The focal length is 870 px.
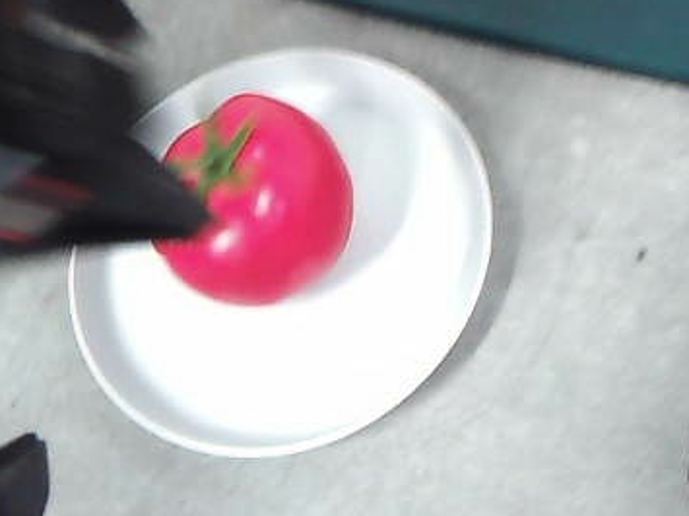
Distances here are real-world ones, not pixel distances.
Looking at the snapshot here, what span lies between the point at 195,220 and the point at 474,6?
21.3cm

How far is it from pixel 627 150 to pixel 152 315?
21.5 centimetres

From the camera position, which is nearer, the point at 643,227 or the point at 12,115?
the point at 12,115

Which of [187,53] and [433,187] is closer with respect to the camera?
[433,187]

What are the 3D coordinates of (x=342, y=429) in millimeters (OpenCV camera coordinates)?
(-1, 65, 333)

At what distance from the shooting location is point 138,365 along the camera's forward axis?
0.38m

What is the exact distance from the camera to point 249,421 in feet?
1.16

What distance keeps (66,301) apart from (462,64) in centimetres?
21.2

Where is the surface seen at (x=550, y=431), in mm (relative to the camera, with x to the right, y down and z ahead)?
(77, 65, 327)

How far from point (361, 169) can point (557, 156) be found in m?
0.09

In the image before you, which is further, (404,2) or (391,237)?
(404,2)

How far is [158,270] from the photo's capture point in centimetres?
39.5

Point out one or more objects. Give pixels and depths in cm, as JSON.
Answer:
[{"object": "plate", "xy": [412, 291], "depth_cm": 35.8}]

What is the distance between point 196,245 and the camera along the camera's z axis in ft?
1.08

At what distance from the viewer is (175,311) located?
384mm

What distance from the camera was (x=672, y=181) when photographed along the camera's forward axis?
35.2 centimetres

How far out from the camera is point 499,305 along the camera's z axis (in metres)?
0.35

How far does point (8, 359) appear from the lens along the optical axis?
403 mm
